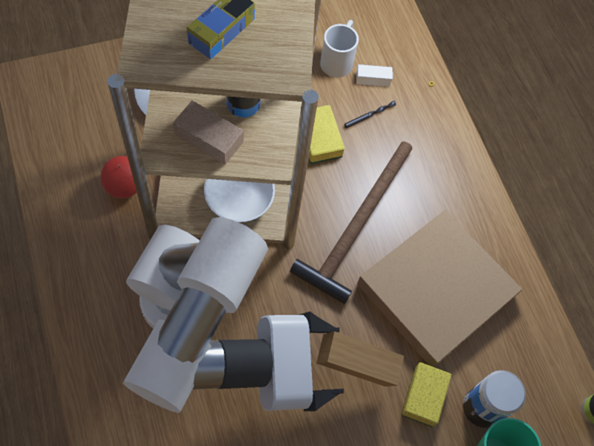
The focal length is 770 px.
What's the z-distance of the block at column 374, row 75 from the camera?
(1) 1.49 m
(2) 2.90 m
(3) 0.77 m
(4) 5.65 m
(1)
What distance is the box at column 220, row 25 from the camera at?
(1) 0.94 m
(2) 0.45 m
(1)
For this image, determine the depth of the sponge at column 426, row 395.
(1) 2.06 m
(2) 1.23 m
(2)
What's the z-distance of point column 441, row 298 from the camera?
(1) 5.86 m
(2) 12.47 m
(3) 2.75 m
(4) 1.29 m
(4)
